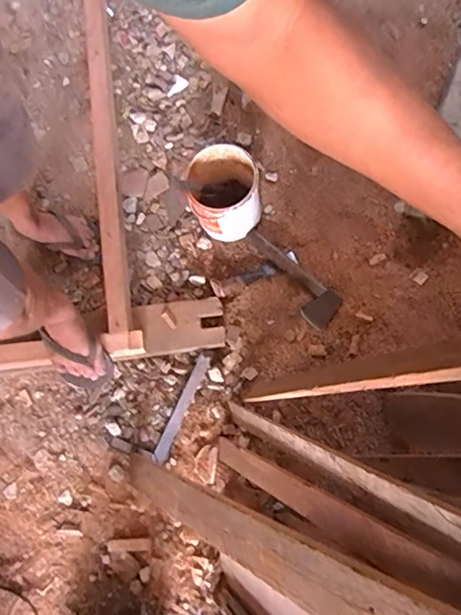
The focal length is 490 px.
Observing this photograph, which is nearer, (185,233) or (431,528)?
(431,528)

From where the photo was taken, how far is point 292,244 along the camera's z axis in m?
1.33

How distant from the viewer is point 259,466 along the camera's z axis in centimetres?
100.1

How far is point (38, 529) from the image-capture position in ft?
3.82

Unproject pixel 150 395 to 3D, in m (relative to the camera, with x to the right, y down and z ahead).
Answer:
(-0.206, 0.227, 1.256)

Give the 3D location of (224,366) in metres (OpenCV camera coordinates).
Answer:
(-0.016, 0.153, 1.273)

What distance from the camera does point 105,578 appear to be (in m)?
1.15

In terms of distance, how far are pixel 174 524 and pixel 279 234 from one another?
0.79 m

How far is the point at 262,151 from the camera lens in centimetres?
136.6

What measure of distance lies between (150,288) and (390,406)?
0.68m

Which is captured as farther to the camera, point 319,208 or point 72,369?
point 319,208

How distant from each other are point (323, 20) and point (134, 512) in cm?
112.2

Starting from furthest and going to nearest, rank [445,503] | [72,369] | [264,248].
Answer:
[264,248] > [72,369] > [445,503]

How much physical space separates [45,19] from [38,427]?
3.869ft

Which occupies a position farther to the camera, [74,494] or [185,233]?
[185,233]

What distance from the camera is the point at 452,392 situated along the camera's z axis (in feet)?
3.40

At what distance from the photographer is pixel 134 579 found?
1.15 m

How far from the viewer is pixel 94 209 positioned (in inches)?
52.81

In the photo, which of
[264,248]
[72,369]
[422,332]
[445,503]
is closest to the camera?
[445,503]

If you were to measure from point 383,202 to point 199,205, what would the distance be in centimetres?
49.8

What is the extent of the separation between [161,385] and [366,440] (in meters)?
0.53

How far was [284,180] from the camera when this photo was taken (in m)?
1.35

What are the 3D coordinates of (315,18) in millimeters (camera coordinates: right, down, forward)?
(64, -217, 366)
